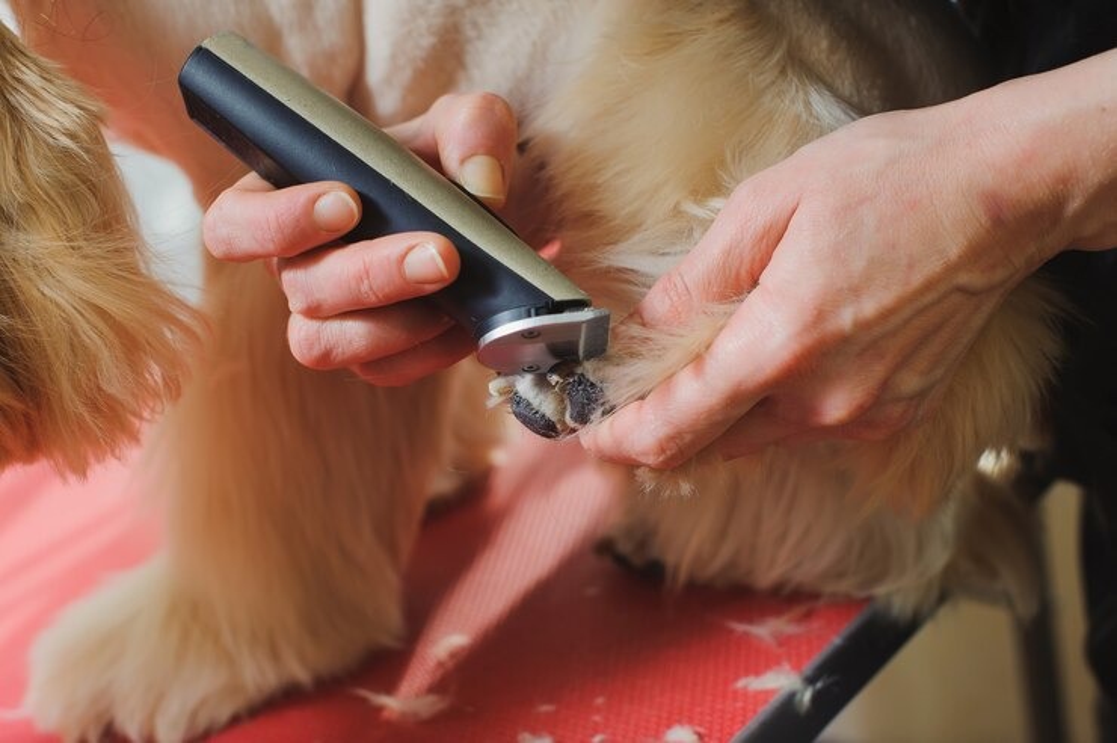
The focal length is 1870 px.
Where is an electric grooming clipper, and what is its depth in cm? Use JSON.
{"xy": [393, 203], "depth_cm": 57.3}
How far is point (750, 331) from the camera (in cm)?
57.2
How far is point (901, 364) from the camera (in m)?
0.597
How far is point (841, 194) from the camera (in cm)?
57.0
